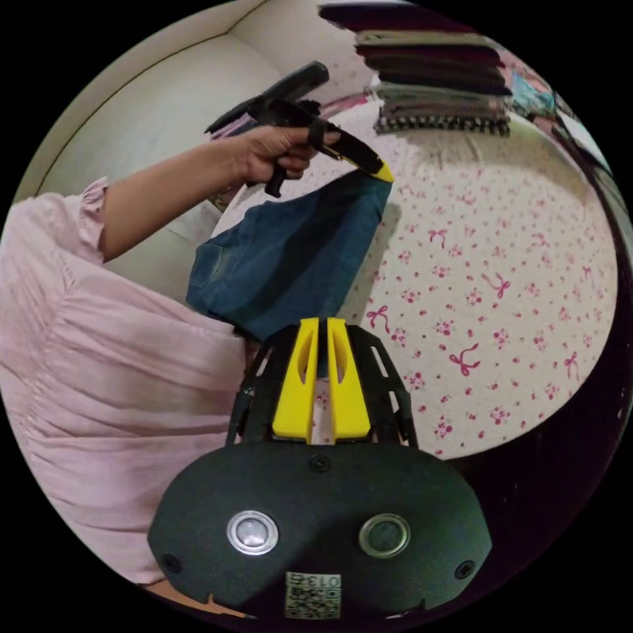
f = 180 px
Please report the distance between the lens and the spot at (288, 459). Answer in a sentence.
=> The camera sees the spot at (288, 459) at a depth of 4.5 cm.
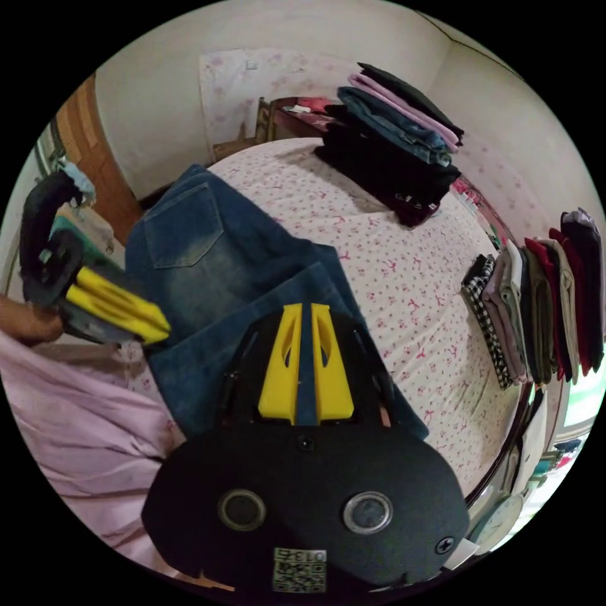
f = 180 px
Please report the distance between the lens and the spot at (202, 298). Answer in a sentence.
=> The camera sees the spot at (202, 298) at a depth of 24.4 cm.
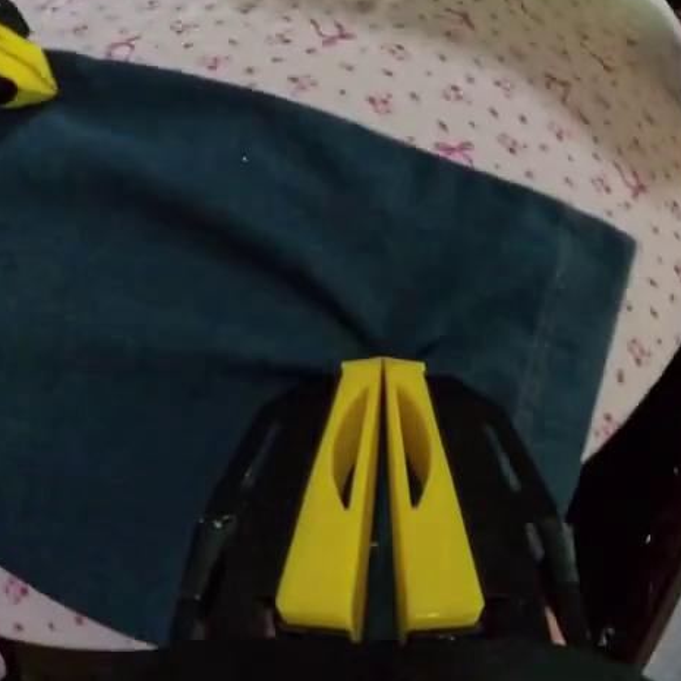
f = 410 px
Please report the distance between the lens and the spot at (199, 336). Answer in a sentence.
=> The camera sees the spot at (199, 336) at a depth of 19.3 cm.
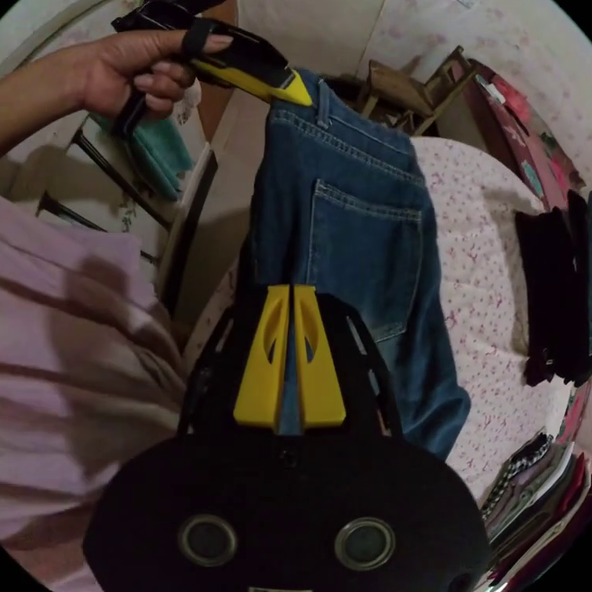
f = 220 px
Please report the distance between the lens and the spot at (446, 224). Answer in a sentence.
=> The camera sees the spot at (446, 224) at a depth of 31.3 cm.
